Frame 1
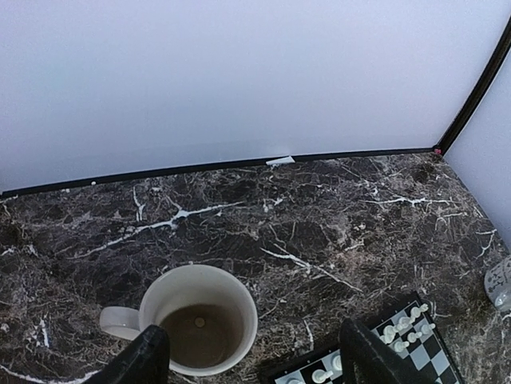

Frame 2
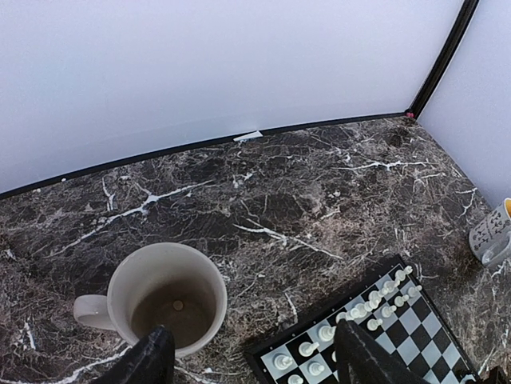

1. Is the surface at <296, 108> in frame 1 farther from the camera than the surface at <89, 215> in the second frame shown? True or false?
True.
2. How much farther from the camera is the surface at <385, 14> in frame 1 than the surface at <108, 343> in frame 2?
9.2 cm.
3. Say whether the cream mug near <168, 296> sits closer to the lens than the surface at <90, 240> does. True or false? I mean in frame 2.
True.
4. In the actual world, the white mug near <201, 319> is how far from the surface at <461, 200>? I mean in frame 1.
67.7 cm.
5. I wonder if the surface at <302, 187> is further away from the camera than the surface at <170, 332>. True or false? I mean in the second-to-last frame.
True.
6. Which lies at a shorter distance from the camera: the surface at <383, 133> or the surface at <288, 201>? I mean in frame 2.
The surface at <288, 201>.
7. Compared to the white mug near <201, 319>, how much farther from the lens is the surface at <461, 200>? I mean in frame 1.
26.1 cm.
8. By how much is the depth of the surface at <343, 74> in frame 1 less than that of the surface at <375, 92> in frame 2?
17.6 cm.
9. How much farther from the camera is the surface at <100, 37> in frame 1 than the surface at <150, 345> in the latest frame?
20.7 cm.
